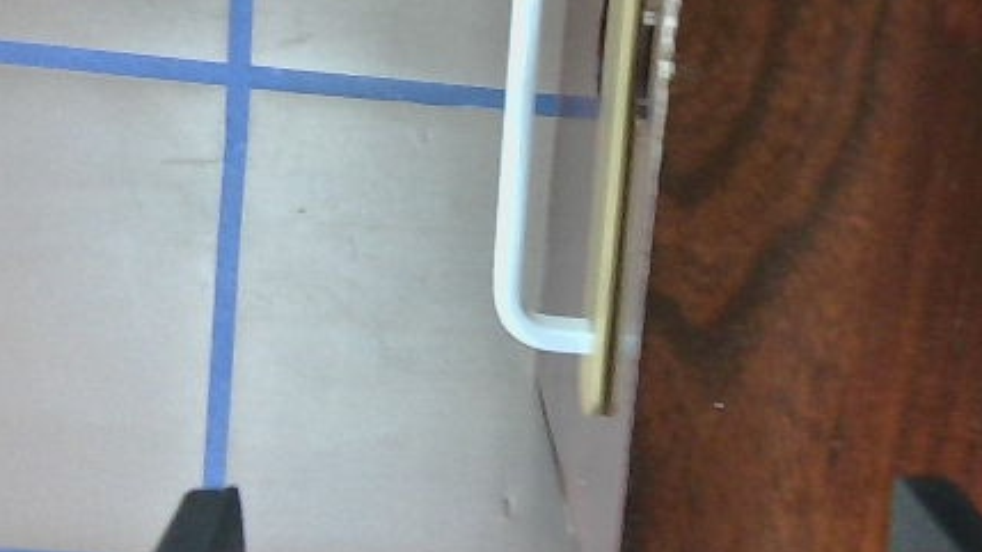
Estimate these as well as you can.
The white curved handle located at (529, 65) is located 16.8 centimeters from the end effector's fingertips.
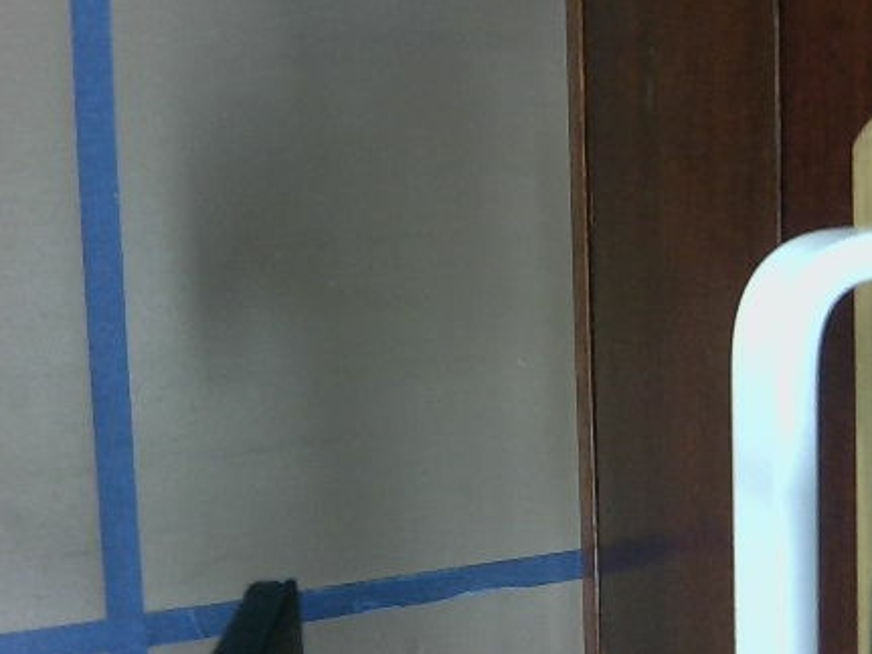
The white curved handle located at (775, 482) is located 4.1 centimeters from the end effector's fingertips.
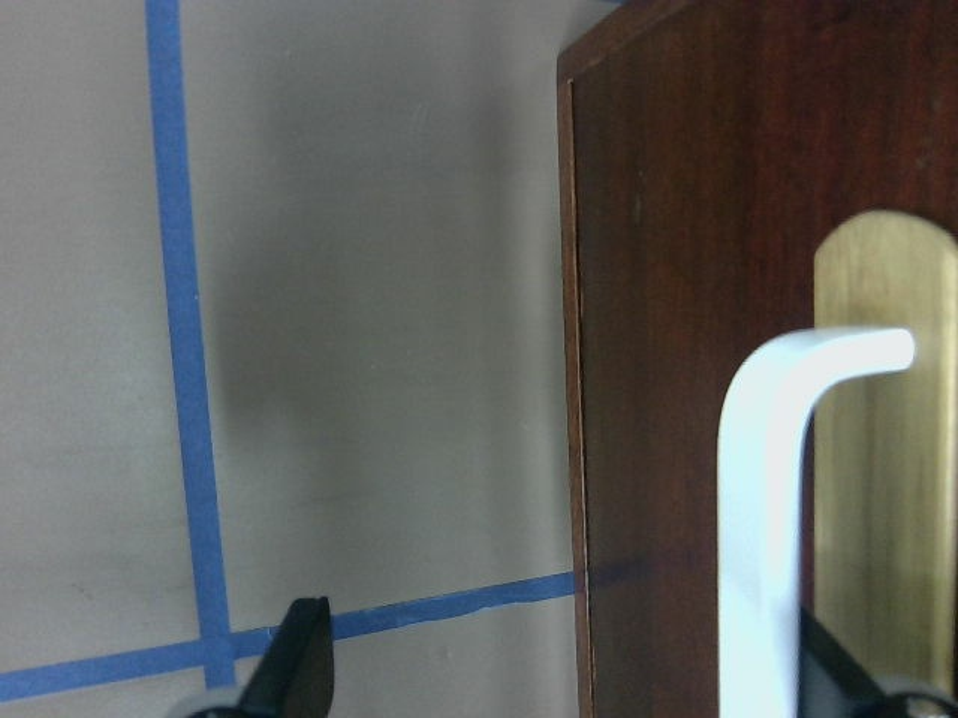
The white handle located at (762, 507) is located 6.0 centimeters from the end effector's fingertips.
